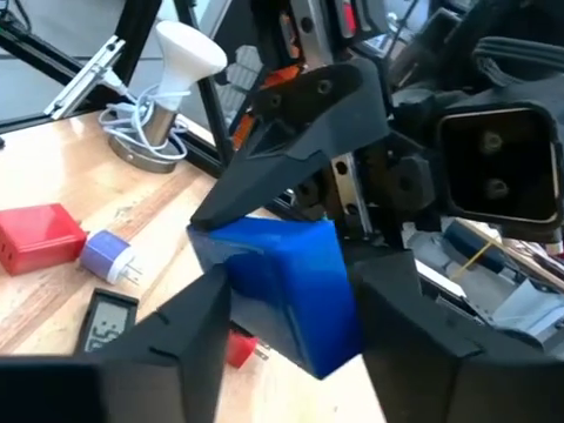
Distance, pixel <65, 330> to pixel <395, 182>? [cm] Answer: 23.0
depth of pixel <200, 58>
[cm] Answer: 43.3
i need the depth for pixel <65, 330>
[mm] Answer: 244
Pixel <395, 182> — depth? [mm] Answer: 158
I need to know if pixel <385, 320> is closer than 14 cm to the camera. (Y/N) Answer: Y.
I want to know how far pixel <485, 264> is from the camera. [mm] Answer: 2883
